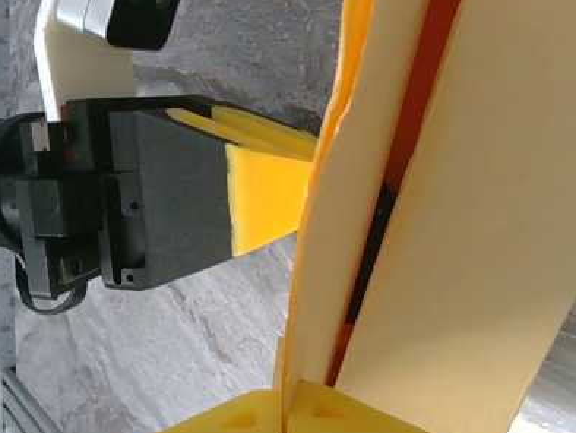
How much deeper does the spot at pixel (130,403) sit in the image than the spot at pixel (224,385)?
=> by 96 mm
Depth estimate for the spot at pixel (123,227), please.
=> About 199 mm from the camera.
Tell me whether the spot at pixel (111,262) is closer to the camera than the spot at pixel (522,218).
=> no
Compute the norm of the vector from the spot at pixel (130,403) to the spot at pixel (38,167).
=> Roughly 284 mm.
